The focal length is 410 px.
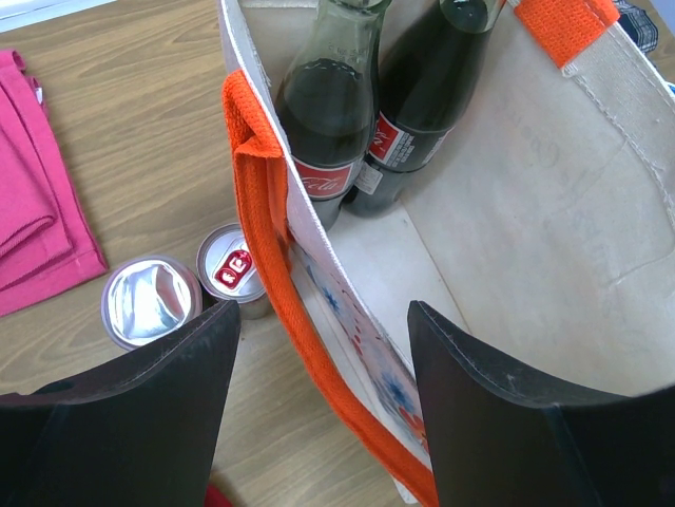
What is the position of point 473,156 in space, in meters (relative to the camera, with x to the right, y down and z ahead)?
(0.100, -0.077, 0.311)

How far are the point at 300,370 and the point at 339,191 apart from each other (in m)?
0.18

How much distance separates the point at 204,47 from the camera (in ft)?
1.42

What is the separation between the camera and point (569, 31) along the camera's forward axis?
0.637 feet

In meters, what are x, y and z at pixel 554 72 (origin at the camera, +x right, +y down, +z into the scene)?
(0.111, -0.096, 0.212)

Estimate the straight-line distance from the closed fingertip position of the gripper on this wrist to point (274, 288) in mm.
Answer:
73

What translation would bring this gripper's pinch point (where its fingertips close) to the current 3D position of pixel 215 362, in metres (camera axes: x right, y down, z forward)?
(-0.030, 0.012, -0.027)

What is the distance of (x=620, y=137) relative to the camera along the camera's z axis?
206mm

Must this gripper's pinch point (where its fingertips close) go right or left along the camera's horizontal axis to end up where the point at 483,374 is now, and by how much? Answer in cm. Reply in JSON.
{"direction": "right", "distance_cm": 3.5}

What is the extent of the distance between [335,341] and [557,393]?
1.054 ft

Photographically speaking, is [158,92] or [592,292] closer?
[592,292]

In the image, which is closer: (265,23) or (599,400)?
(599,400)

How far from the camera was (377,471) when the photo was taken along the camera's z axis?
1.215 feet

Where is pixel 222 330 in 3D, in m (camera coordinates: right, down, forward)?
(-0.037, 0.022, 0.128)

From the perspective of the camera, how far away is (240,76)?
149mm

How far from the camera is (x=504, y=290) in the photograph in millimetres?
343

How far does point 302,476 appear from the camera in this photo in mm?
360

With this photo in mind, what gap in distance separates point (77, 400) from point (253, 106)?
114mm

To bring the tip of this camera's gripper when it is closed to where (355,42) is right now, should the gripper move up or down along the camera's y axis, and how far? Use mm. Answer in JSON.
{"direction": "up", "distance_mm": 107}

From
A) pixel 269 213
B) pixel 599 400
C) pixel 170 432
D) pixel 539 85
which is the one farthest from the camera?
pixel 539 85

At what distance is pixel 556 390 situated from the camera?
70mm

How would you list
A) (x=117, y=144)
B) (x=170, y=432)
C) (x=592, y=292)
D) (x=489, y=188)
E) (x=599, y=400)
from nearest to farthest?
1. (x=599, y=400)
2. (x=170, y=432)
3. (x=592, y=292)
4. (x=489, y=188)
5. (x=117, y=144)

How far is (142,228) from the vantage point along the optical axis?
15.09 inches

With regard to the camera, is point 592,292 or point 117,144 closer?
point 592,292

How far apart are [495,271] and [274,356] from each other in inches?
8.17

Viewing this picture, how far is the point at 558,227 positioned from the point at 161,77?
39.3cm

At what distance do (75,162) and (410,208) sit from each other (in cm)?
32.5
